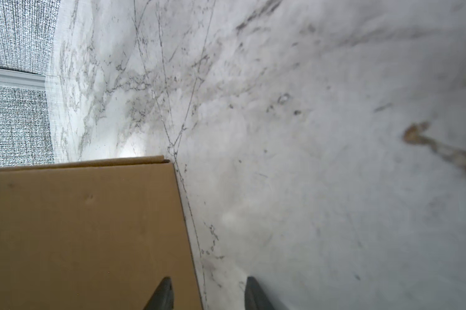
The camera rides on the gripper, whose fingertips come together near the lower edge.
TCP lateral offset to the cardboard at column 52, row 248 (meters; count left as positive): +0.071
the cardboard along-axis offset from the fingertips (meters): 0.005
EE vertical move in image to aim at the cardboard: up
